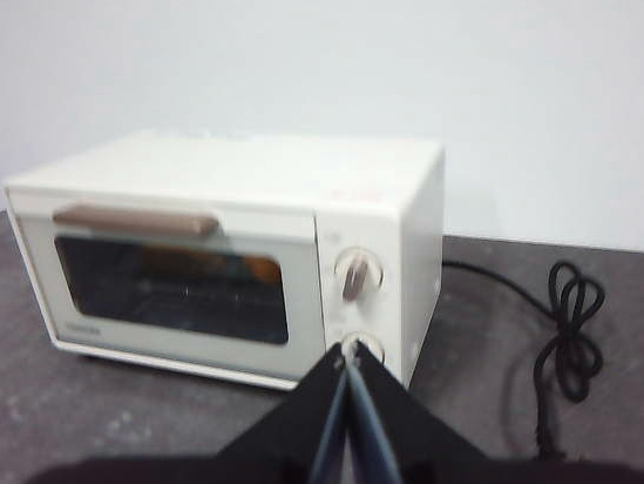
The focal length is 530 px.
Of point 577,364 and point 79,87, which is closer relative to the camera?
point 577,364

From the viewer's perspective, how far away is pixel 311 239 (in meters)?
0.387

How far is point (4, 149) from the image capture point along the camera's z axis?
0.990 metres

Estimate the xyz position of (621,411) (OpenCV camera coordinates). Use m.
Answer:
(0.260, 0.148, 0.447)

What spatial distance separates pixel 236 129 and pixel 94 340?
0.415m

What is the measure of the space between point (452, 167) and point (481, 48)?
0.160 m

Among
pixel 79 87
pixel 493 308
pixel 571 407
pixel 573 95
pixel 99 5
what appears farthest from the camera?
pixel 79 87

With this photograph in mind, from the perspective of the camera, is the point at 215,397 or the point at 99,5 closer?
the point at 215,397

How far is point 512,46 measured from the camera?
659 millimetres

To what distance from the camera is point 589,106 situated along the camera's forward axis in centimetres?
65.9

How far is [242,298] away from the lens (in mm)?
439

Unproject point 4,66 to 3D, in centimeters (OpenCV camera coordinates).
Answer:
(-52.5, -29.0, 91.1)

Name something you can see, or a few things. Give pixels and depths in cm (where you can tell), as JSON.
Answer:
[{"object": "black cord", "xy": [568, 327]}, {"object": "oven", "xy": [235, 256], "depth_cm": 42.1}]

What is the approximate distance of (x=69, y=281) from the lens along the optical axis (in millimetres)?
500

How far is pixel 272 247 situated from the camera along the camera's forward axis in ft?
1.320

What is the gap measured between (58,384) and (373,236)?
0.365 m

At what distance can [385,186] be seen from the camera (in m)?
0.407

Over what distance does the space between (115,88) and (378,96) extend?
0.426m
